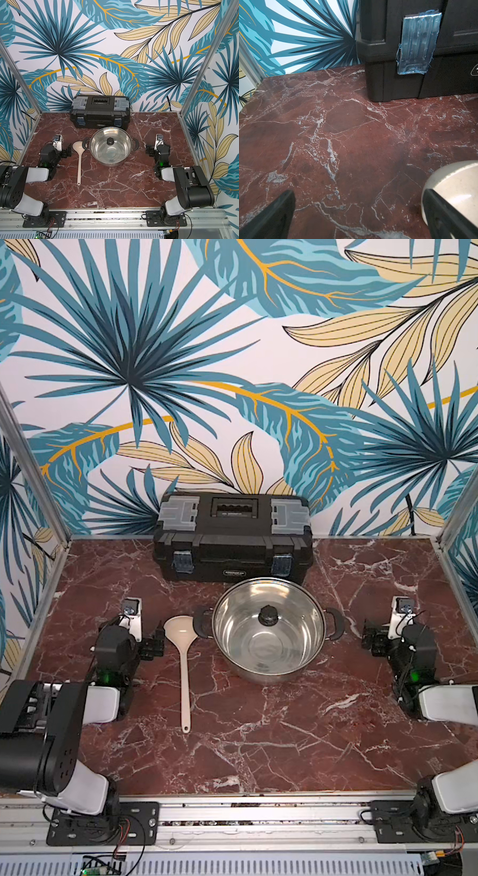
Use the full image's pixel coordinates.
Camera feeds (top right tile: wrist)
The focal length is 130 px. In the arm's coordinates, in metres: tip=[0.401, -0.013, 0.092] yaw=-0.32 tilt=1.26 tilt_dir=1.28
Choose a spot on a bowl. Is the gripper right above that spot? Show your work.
Bowl: pixel (473, 186)
Spot straight below the gripper: (363, 219)
Error right in the picture ~ 0.104 m
Error up in the picture ~ 0.014 m
Picture right, in the arm's axes = (cos(yaw), sin(yaw)) = (cos(-0.32), sin(-0.32)) = (0.949, -0.315)
Picture up, in the arm's axes = (-sin(yaw), cos(yaw)) = (0.315, 0.949)
Move = error right * picture right + error up * picture up = 0.104 * (0.949, -0.315) + 0.014 * (0.315, 0.949) = (0.103, -0.019) m
Target = tip + move = (0.401, -0.013) + (0.103, -0.019) = (0.504, -0.032) m
Distance to move = sqrt(0.103**2 + (-0.019)**2) = 0.105 m
Lined up (within 0.02 m)? 0.105 >= 0.02, so no
